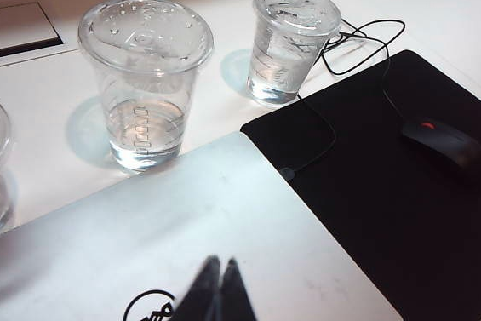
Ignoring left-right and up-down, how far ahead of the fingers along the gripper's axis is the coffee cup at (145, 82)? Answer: ~0.191 metres
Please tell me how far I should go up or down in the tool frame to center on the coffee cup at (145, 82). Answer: 0.033 metres down
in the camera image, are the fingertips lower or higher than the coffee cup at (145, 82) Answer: lower
